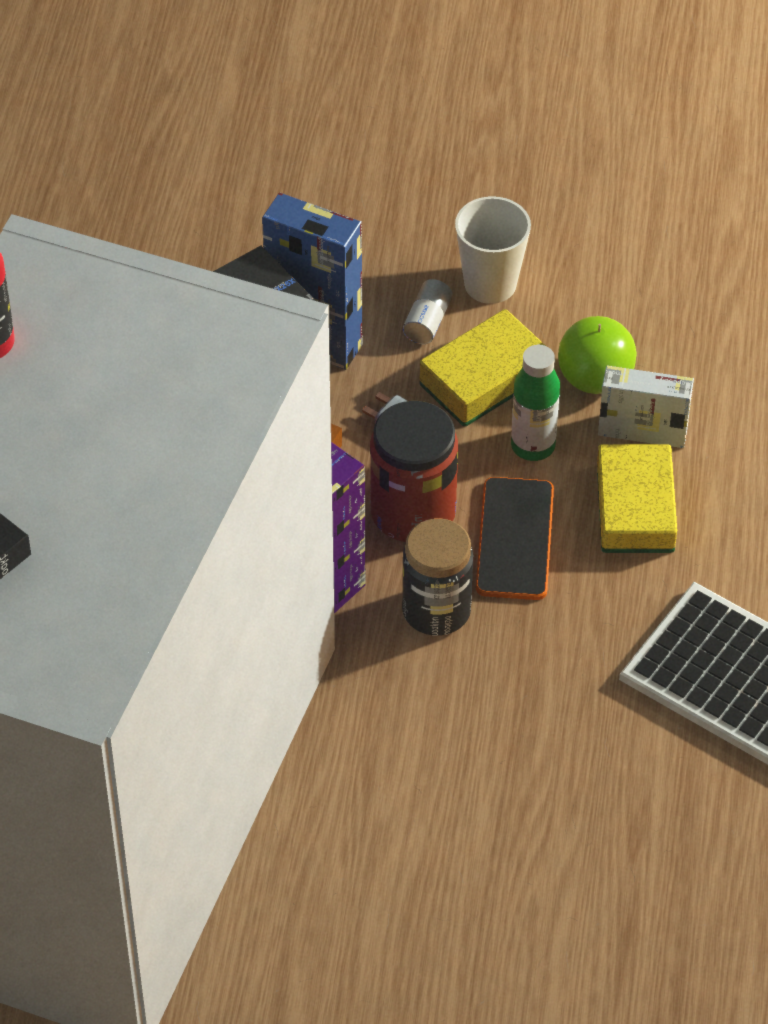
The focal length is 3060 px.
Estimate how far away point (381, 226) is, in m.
3.205
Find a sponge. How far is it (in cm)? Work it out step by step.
Location: (636, 498)
Endpoints: (599, 498), (674, 498)
Span in the image = 674 − 599 = 75 px
Physical span ≈ 7.2 cm
Distance from the camera = focal length × physical span / span in the image = 3060 × 7.2 / 75 = 293.8 cm
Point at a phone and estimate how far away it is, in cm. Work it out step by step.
Location: (515, 538)
Endpoints: (480, 536), (550, 540)
Span in the image = √((550 − 480)² + (540 − 536)²) = 70 px
Physical span ≈ 6.7 cm
Distance from the camera = focal length × physical span / span in the image = 3060 × 6.7 / 70 = 292.9 cm
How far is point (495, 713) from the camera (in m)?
2.835
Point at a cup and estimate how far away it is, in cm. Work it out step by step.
Location: (492, 247)
Endpoints: (475, 298), (499, 197)
Span in the image = √((499 − 475)² + (298 − 197)²) = 104 px
Physical span ≈ 10.7 cm
Distance from the camera = focal length × physical span / span in the image = 3060 × 10.7 / 104 = 314.8 cm
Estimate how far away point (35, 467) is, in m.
2.401
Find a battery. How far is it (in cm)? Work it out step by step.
Location: (427, 311)
Endpoints: (414, 341), (441, 281)
Span in the image = √((441 − 414)² + (341 − 281)²) = 66 px
Physical span ≈ 6.9 cm
Distance from the camera = focal length × physical span / span in the image = 3060 × 6.9 / 66 = 319.9 cm
